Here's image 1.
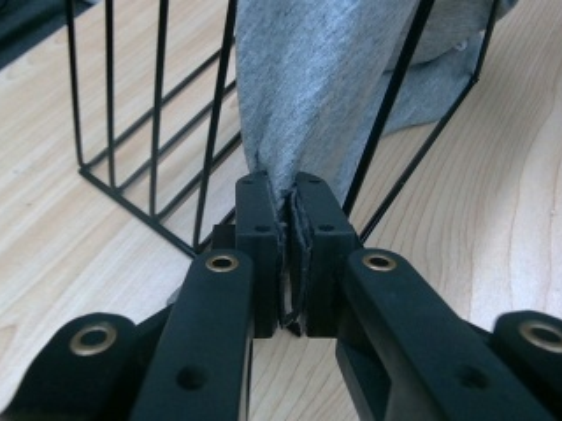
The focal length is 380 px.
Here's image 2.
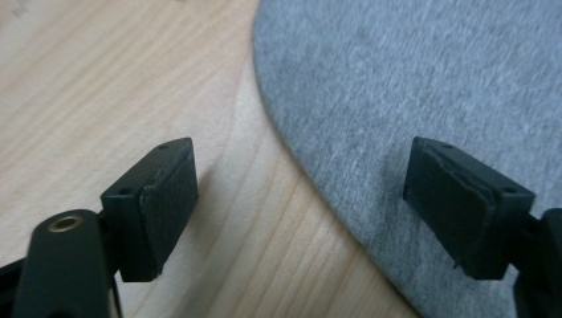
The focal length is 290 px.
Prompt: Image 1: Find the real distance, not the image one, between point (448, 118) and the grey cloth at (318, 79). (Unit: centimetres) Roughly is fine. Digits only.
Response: 15

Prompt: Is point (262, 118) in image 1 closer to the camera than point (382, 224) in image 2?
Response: Nope.

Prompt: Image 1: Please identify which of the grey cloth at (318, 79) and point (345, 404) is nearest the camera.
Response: grey cloth at (318, 79)

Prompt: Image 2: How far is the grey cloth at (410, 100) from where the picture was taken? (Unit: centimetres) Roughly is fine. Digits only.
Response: 12

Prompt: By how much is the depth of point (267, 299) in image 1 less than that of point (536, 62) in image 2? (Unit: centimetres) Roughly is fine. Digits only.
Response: 4

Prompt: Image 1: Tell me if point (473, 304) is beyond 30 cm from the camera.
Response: Nope.

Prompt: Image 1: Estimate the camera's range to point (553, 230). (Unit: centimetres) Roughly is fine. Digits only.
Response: 19

